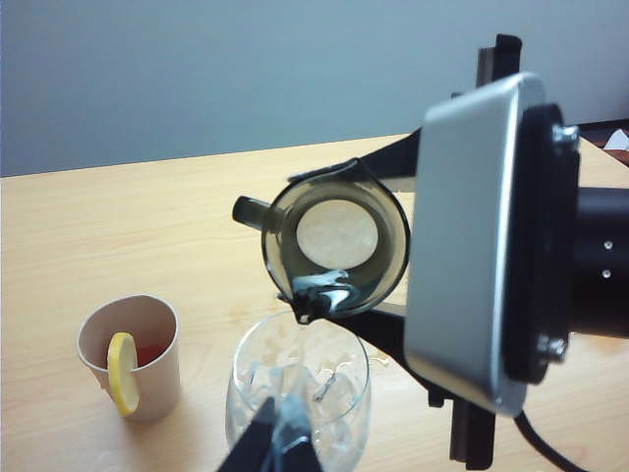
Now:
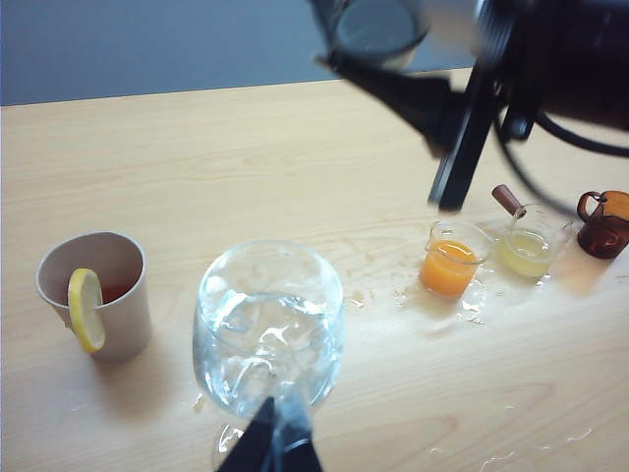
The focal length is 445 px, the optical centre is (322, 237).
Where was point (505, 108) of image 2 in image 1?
moved
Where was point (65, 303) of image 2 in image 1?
[104, 366]
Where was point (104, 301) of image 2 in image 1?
[139, 363]
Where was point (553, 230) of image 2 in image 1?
hidden
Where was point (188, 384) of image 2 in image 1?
[216, 445]
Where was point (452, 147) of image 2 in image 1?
moved
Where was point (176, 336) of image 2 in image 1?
[204, 396]
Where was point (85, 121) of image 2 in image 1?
[121, 185]
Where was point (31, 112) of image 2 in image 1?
[73, 178]
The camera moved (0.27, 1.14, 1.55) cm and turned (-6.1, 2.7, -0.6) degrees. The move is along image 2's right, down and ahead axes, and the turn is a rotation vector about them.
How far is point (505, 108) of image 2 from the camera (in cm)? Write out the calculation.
Match in image 1: it moved, so can't triangulate
Estimated depth ≈ 20.7 cm
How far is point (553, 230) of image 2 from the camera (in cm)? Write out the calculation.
Match in image 1: hidden, so can't triangulate
Estimated depth ≈ 55.0 cm
